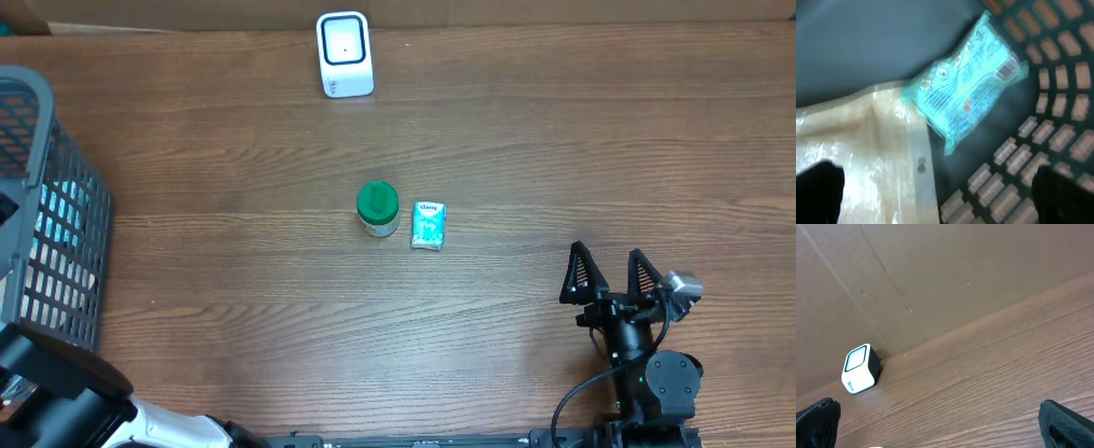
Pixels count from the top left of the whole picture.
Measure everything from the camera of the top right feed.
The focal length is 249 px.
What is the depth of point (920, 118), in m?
0.235
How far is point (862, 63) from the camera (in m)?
0.236
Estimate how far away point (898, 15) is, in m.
0.242
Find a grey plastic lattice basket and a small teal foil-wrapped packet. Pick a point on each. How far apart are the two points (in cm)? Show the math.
Grey plastic lattice basket: pixel (1087, 40), depth ≈ 18.4 cm
Small teal foil-wrapped packet: pixel (968, 80), depth ≈ 23.0 cm
Gap in the image plane ≈ 8.8 cm
Depth gap = 23.0 - 18.4 = 4.6 cm
Total distance = √(gap in the image plane² + depth gap²) = √(8.8² + 4.6²) = 9.9 cm
